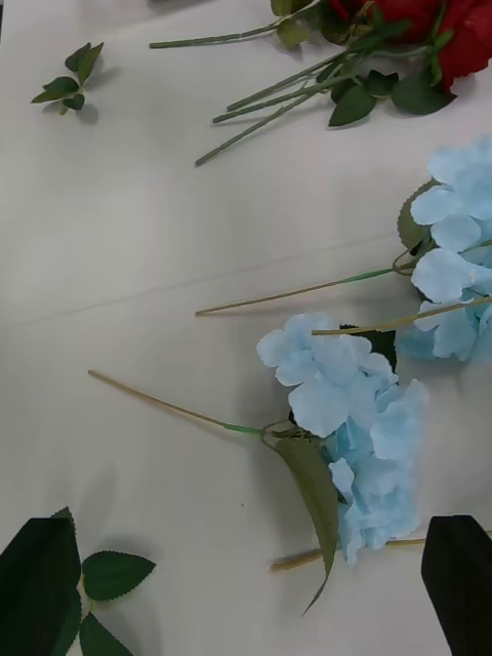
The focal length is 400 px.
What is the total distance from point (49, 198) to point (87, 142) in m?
0.089

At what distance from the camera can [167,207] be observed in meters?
0.437

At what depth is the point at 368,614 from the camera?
0.274 metres

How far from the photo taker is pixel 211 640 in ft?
0.923

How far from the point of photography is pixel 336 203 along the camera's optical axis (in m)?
0.408

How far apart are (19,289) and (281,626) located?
15.38 inches

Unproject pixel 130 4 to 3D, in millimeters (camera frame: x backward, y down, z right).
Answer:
(-600, -490, -166)

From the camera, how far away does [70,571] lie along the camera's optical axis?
93 mm

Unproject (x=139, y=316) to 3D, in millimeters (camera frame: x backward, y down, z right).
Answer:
(-390, -13, -98)

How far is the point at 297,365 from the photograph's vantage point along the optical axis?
0.280 meters

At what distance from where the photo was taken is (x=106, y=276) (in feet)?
1.358

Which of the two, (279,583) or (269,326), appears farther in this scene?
(269,326)

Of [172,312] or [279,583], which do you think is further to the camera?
[172,312]

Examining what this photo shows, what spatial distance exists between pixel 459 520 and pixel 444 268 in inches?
8.68

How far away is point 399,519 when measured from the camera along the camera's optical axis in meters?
0.269

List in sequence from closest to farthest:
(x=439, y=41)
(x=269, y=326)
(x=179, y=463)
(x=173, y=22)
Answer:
1. (x=179, y=463)
2. (x=269, y=326)
3. (x=439, y=41)
4. (x=173, y=22)

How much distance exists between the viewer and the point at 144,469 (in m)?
0.333

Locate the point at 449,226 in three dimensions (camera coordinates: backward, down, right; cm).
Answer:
(-27.6, -7.1, 14.4)

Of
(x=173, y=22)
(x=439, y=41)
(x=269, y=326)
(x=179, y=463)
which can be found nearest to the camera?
(x=179, y=463)

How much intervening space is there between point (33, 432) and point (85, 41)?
0.560m

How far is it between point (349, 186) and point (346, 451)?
0.278 m

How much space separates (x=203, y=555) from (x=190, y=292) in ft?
0.741
